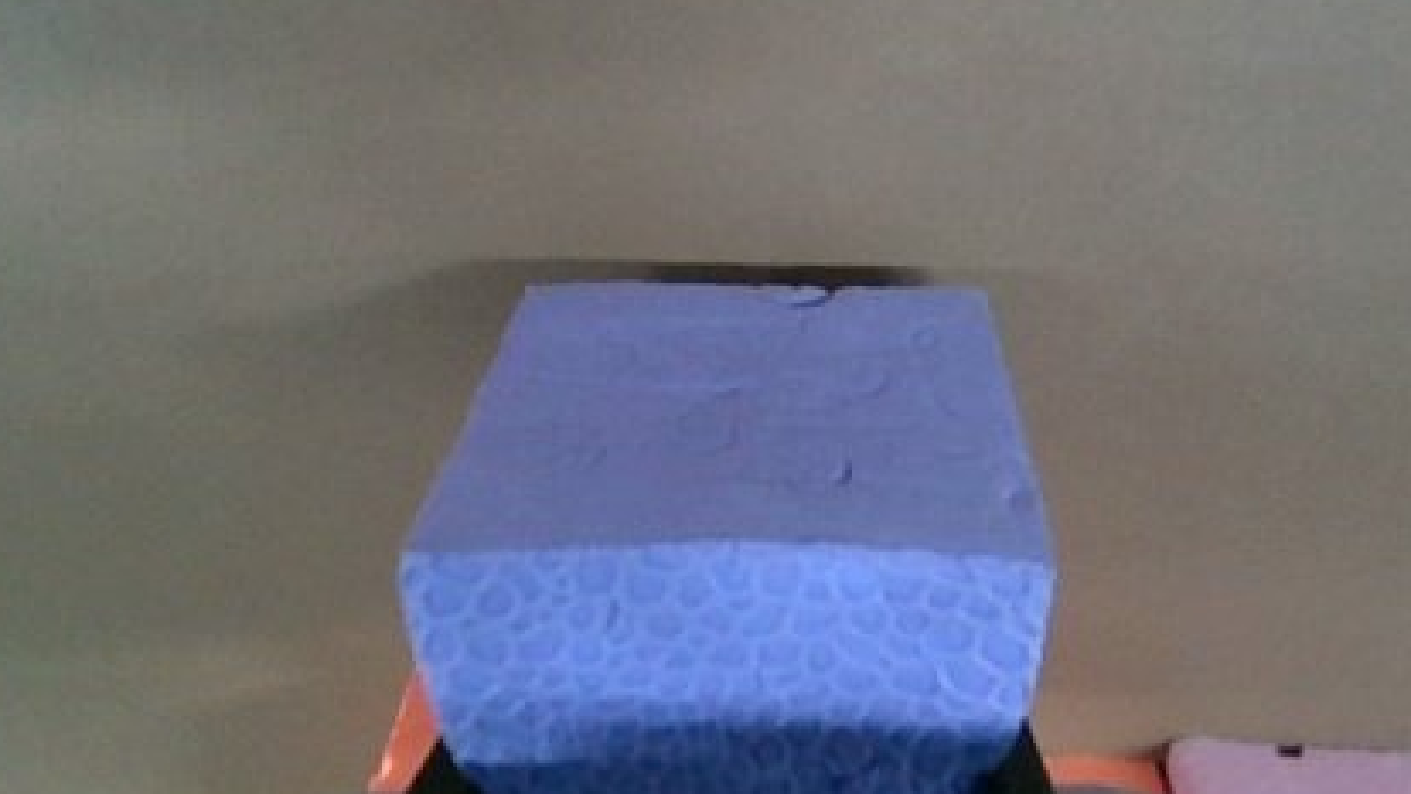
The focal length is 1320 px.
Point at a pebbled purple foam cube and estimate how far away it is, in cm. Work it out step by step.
Position in the image: (731, 557)
Edge pixels: (416, 650), (1036, 657)
Size in pixels = √((1036 − 416)² + (657 − 650)²) = 620 px
Physical size ≈ 5.6 cm
Distance from the camera = focal length × physical size ÷ size in pixels = 1320 × 5.6 ÷ 620 = 11.9 cm
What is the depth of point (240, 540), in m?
0.206
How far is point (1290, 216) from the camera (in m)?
0.183
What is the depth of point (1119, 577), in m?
0.206
